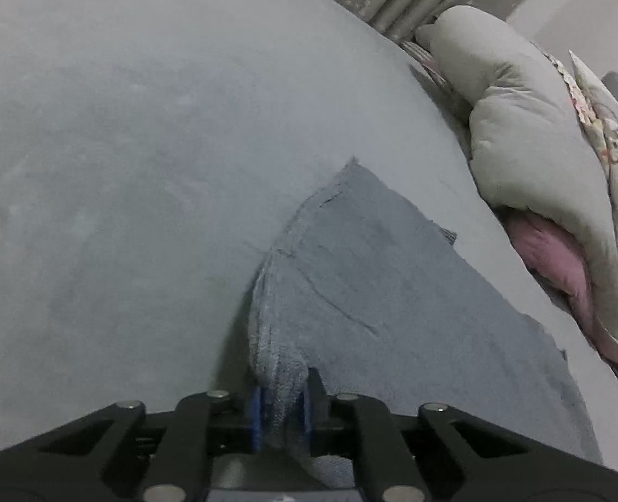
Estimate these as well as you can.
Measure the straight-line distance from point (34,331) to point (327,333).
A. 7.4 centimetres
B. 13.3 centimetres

B

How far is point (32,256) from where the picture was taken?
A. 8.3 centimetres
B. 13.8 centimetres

B

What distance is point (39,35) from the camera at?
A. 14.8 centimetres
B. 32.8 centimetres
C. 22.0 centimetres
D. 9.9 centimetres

C

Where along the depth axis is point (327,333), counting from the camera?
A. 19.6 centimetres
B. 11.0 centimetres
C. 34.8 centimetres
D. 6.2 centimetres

A

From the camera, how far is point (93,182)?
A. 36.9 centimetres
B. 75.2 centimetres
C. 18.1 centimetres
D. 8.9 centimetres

C

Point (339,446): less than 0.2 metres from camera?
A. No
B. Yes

B

